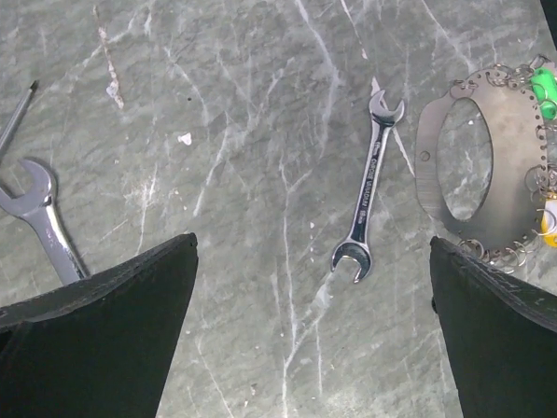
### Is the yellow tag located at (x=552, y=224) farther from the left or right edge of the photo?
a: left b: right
a

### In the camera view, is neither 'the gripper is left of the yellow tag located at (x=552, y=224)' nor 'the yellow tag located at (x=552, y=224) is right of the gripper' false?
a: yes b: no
a

